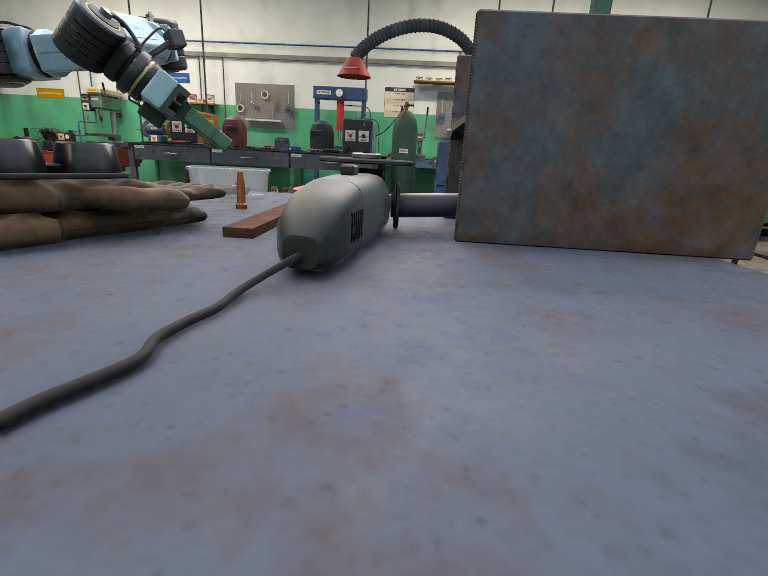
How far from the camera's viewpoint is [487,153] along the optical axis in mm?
525

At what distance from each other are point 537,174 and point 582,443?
42.7cm

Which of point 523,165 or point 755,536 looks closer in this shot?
point 755,536

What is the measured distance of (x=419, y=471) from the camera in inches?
5.78

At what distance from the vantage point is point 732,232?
1.750 ft

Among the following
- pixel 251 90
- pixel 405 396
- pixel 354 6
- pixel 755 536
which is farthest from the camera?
pixel 251 90

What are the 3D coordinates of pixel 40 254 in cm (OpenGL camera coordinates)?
(-30.9, 3.0, -39.1)

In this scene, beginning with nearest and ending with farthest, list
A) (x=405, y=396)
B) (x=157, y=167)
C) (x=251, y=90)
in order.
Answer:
(x=405, y=396)
(x=251, y=90)
(x=157, y=167)

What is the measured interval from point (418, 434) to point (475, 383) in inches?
2.03

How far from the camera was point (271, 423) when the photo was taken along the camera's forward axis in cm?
16.8

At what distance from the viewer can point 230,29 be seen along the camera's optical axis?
20.567ft

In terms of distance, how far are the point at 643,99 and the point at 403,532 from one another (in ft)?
1.82

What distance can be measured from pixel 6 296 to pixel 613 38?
0.61 meters

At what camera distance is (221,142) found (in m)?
0.69

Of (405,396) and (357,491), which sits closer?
(357,491)

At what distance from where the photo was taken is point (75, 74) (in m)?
6.62

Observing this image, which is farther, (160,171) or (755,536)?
(160,171)

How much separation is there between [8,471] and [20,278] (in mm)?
248

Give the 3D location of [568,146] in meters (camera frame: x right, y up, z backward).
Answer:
(0.219, 0.168, -0.517)

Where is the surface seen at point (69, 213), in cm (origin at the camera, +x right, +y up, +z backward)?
(-31.6, 7.5, -43.7)

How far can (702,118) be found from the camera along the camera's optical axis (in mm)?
500

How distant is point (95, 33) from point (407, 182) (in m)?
3.53

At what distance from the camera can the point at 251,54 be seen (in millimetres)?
6295
